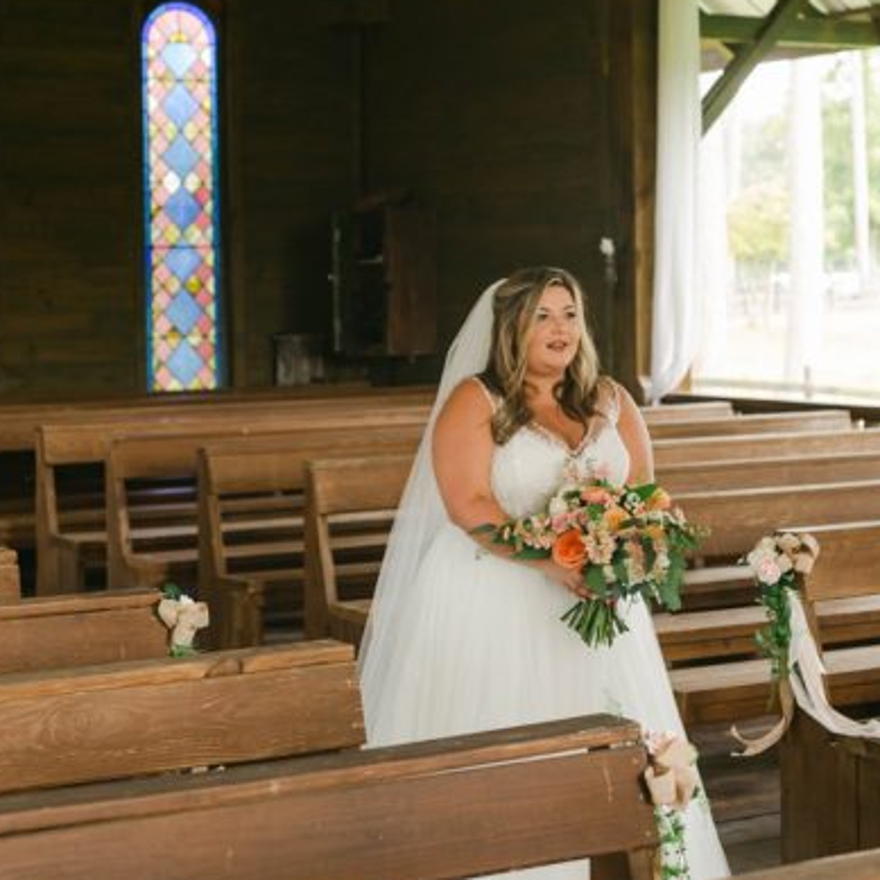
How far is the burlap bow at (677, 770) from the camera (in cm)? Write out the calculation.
Edges: (673, 734), (673, 807)
Actual size: about 9.2 cm
Size in the image = 807 - 734 = 73 px
Focal length: about 2010 px
Depth = focal length * actual size / size in the image = 2010 * 9.2 / 73 = 253.3 cm
